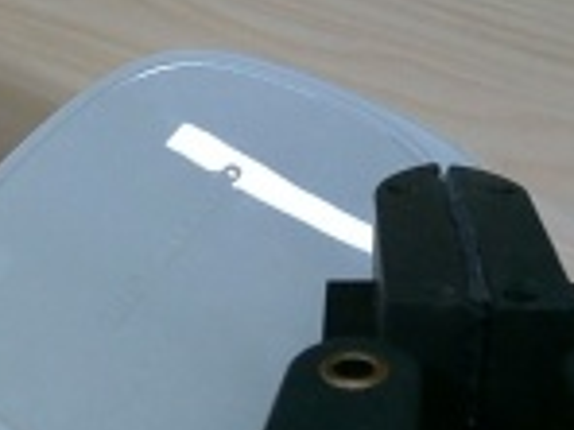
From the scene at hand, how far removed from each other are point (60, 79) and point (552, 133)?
18.6 cm

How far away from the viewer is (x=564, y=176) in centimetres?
25.9

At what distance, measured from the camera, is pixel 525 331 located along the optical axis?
0.077 meters

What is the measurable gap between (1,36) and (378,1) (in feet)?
0.506

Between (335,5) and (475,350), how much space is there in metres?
0.262

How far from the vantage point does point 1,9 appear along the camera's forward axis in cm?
36.3

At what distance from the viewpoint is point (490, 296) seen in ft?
0.261

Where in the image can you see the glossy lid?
[133, 280]

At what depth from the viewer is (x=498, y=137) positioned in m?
0.273

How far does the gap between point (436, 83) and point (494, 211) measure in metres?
0.200

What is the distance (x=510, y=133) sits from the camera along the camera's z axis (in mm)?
273

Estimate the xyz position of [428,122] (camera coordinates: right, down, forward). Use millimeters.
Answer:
(49, -32, 283)

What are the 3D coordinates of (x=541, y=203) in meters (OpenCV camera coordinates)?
(0.079, -0.004, 0.255)

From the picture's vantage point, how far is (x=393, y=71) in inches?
11.78

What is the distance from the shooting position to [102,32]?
34.2 centimetres
